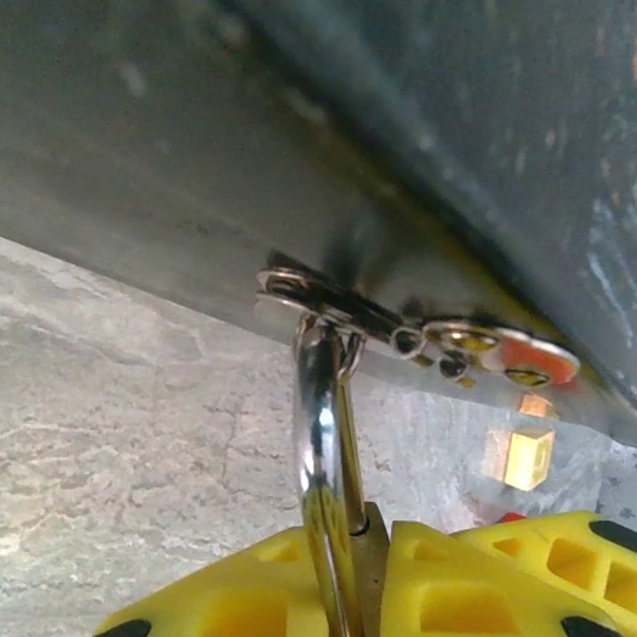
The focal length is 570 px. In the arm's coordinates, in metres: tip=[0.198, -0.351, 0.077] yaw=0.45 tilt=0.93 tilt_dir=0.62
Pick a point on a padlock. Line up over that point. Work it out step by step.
Padlock: at (325, 432)
Where the gripper would land: (138, 451)
Error right in the image ~ -0.016 m, after correcting for the viewing angle (in raw pixels, the point is right of the landing spot)
Error up in the image ~ 0.032 m
Image right, in the arm's axes = (cos(yaw), sin(yaw)) = (cos(0.45), sin(0.45)) = (0.900, 0.435)
Image up, in the arm's axes = (-sin(yaw), cos(yaw)) = (-0.435, 0.900)
Move = error right * image right + error up * image up = -0.016 * (0.900, 0.435) + 0.032 * (-0.435, 0.900) = (-0.028, 0.022) m
New position = tip + move = (0.198, -0.351) + (-0.028, 0.022) = (0.170, -0.329) m
Length of the move = sqrt((-0.028)**2 + 0.022**2) = 0.036 m
Lined up before moving (within 0.02 m)? 0.036 >= 0.02, so no
